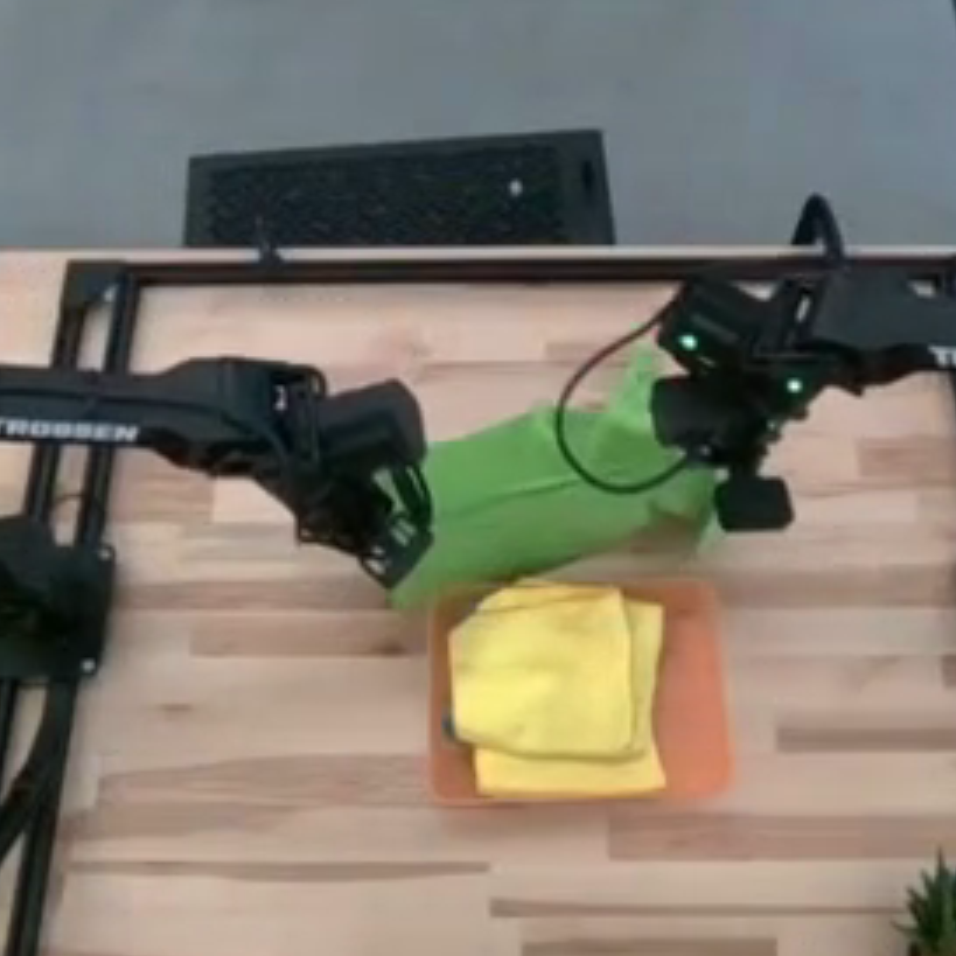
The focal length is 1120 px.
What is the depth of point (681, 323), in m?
0.812
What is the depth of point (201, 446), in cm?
72.4
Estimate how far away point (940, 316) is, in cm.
73.5
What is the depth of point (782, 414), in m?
0.857
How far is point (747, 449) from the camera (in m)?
0.909
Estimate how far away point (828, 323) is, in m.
0.755
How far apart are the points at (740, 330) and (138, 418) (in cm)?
42.0
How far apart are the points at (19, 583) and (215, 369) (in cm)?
29.0
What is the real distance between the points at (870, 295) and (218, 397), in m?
0.442
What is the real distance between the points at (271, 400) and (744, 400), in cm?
35.8
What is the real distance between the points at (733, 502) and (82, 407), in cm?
48.3
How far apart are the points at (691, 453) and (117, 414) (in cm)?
41.9
